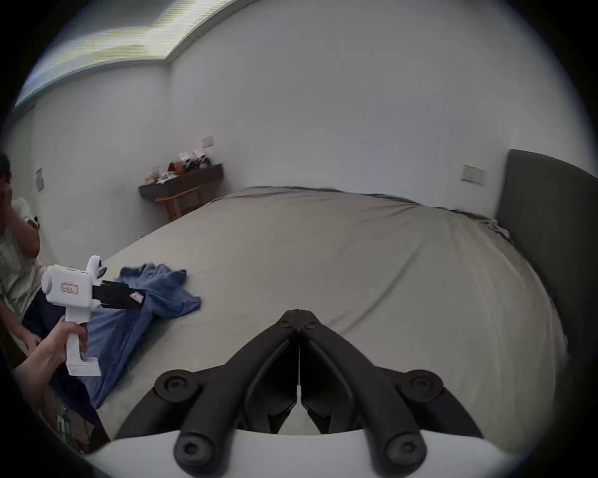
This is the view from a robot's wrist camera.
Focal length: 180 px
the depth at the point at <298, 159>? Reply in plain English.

The depth is 1183 mm.

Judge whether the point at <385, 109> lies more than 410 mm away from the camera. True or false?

true

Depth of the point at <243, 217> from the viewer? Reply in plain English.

It's about 853 mm away.

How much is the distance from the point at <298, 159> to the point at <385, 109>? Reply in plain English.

Roughly 679 mm in a straight line.

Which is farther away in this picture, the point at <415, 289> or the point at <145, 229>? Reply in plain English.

The point at <145, 229>, by depth.

